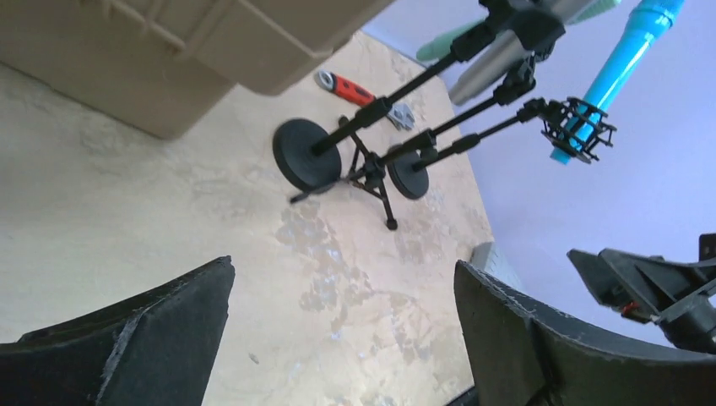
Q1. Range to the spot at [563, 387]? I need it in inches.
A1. Approximately 2.8 inches

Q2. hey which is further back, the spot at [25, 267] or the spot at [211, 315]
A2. The spot at [25, 267]

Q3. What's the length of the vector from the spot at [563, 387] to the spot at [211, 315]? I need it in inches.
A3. Approximately 4.1 inches

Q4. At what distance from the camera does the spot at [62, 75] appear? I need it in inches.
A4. Approximately 11.5 inches

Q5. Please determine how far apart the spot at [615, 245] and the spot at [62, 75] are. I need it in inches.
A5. Approximately 35.2 inches

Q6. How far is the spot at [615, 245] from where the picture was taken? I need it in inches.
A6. Approximately 28.8 inches

